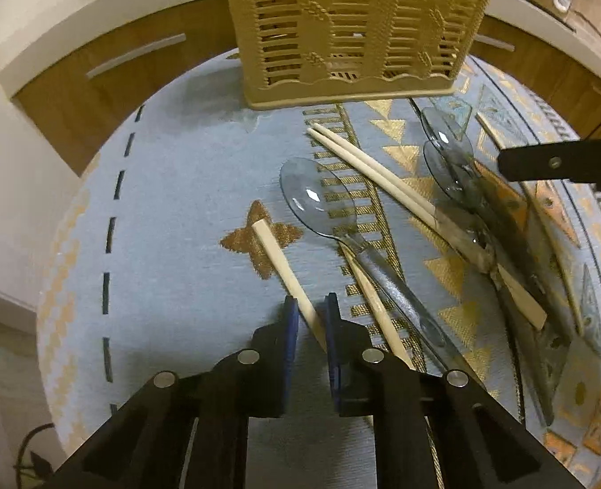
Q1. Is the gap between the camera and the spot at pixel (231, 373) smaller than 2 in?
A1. No

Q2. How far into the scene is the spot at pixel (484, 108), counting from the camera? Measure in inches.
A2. 7.4 in

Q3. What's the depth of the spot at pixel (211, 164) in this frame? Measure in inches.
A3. 6.6 in

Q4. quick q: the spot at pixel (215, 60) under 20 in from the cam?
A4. Yes

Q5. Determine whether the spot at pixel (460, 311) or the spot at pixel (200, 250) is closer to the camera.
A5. The spot at pixel (460, 311)

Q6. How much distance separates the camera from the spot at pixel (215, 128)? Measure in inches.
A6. 7.2 in

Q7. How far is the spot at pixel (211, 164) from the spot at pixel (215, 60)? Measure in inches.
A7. 5.7 in

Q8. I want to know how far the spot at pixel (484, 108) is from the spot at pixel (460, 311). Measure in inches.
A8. 7.5 in

